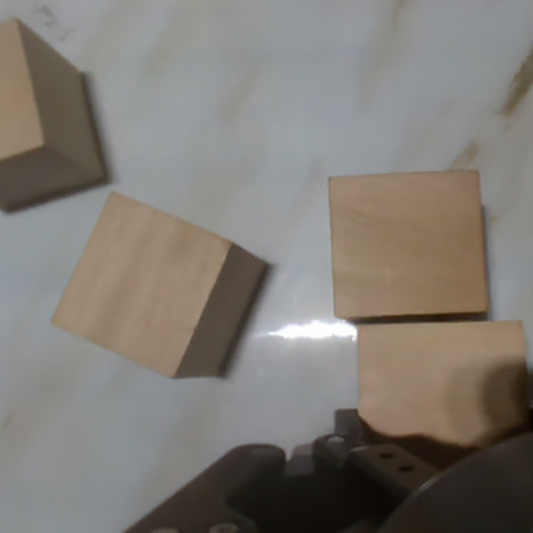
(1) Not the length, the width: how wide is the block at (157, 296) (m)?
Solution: My estimate is 0.065 meters.
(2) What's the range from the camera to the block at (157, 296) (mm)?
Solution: 226 millimeters from the camera.
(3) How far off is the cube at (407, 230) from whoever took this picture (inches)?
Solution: The camera is 8.6 inches from the cube at (407, 230).
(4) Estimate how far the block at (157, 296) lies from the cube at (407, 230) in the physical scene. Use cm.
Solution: 8.7 centimeters or so.
